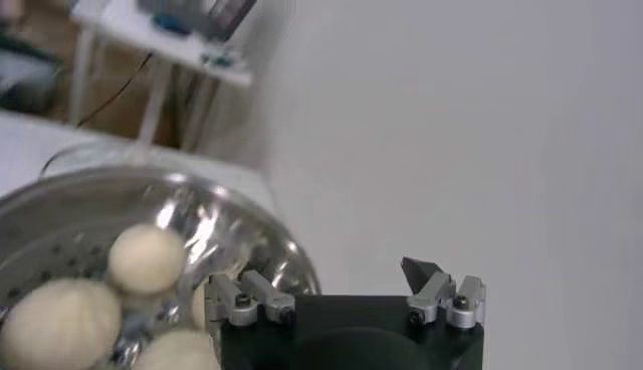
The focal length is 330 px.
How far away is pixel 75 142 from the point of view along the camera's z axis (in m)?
0.654

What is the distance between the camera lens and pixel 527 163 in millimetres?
381

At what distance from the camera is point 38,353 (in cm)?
24.7

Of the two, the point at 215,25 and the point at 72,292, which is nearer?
the point at 72,292

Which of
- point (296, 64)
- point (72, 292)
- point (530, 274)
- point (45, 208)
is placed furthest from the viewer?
point (296, 64)

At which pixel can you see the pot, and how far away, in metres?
(217, 236), 0.427 metres

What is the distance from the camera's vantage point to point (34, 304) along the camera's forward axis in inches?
10.47

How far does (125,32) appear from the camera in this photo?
2.270ft

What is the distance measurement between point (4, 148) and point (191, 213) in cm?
40.7

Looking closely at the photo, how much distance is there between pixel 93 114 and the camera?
65.23 inches

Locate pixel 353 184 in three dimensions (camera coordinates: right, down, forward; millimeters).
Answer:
(54, -8, 644)

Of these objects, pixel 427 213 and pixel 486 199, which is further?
pixel 427 213

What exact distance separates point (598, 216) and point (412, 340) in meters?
0.292

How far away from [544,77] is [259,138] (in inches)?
33.36

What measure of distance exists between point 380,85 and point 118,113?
1.675m

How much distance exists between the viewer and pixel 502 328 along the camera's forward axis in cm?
37.1

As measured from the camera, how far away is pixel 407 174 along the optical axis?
531 millimetres

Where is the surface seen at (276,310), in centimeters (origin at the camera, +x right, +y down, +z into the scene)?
(-2.1, 5.3, 14.5)
